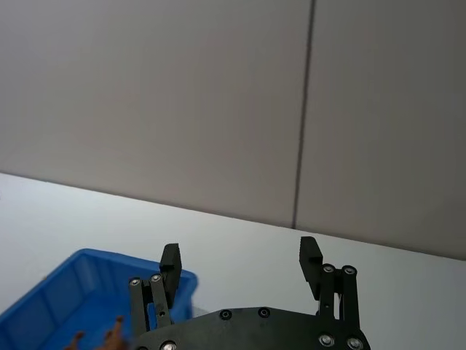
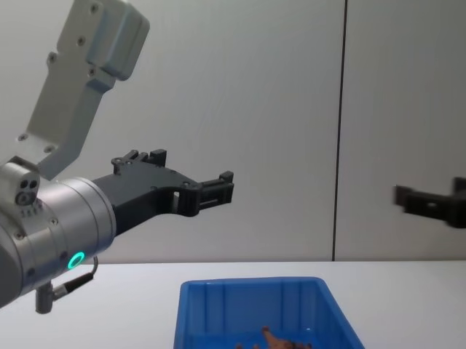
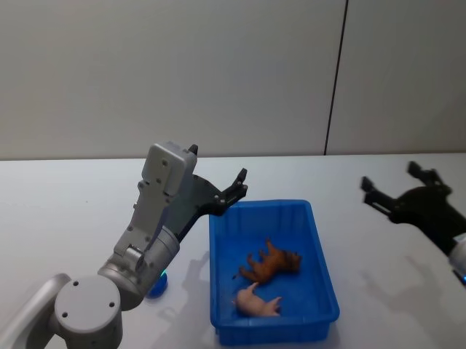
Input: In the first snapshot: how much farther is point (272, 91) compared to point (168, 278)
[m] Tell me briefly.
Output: Measured from the camera, point (272, 91) sits behind point (168, 278) by 0.30 metres.
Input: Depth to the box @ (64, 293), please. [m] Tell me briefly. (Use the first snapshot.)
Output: Seen from the camera, the box @ (64, 293) lies at a depth of 0.36 metres.
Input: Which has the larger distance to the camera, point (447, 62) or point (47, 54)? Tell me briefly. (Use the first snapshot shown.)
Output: Of the pair point (447, 62) and point (47, 54), the one farther out is point (47, 54).
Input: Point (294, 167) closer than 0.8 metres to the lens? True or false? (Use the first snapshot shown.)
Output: True.
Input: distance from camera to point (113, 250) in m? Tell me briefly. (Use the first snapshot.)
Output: Relative to the camera, point (113, 250) sits at a depth of 0.50 metres.
